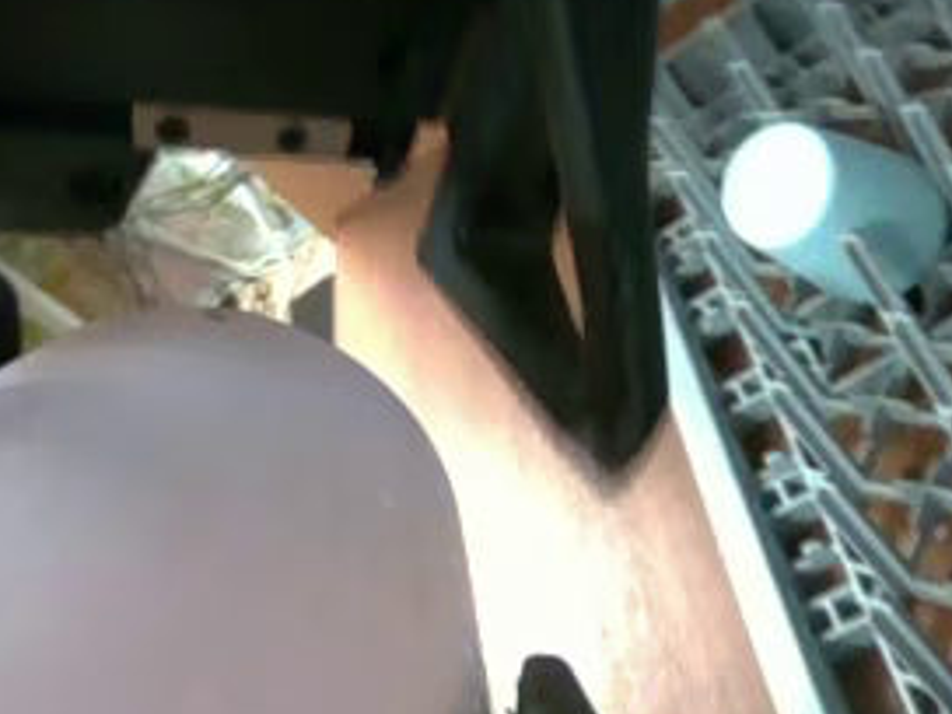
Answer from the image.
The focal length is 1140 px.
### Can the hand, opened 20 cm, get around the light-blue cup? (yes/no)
yes

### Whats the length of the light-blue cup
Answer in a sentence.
My estimate is 10.6 cm.

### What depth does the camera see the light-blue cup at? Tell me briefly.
Looks like 49.6 cm.

